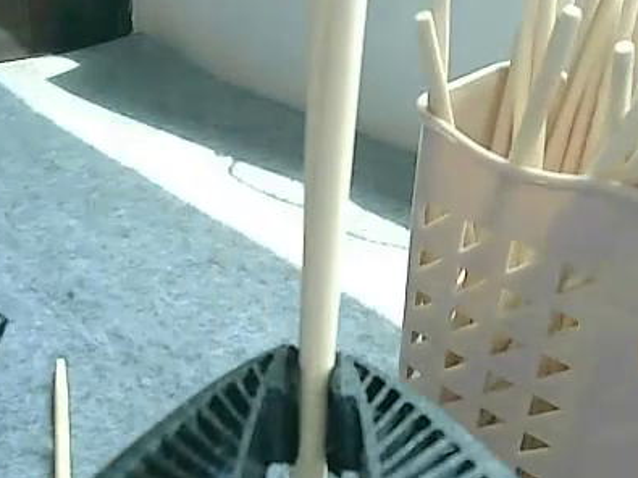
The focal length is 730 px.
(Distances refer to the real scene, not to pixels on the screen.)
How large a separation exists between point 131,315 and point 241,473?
0.962 ft

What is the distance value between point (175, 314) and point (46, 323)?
0.062m

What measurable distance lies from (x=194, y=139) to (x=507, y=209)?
407 mm

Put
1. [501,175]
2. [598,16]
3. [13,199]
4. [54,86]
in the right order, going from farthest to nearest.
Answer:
[54,86]
[13,199]
[598,16]
[501,175]

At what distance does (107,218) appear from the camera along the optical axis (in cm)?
46.0

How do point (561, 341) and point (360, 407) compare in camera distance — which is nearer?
point (360, 407)

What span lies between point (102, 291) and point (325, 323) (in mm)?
295

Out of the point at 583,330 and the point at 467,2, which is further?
the point at 467,2

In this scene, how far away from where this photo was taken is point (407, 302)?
9.60 inches

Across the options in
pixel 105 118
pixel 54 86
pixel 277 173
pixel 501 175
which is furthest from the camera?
pixel 54 86

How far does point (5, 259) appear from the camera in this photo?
416 mm

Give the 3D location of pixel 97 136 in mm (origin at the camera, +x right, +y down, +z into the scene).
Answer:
(-168, -78, 566)

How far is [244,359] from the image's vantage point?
1.156 feet

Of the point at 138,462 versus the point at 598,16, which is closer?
the point at 138,462

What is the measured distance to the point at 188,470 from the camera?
9.6cm

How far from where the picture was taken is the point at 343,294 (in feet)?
1.331

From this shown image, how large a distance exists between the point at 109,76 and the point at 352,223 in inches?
12.98

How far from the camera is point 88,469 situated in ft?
0.964

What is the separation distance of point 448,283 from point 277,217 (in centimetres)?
26.0

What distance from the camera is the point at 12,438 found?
0.305m

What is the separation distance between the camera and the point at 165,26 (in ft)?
2.396

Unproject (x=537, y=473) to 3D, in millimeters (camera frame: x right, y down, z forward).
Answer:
(70, 76, 232)

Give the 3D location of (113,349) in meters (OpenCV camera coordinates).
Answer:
(-0.097, 0.053, 0.354)
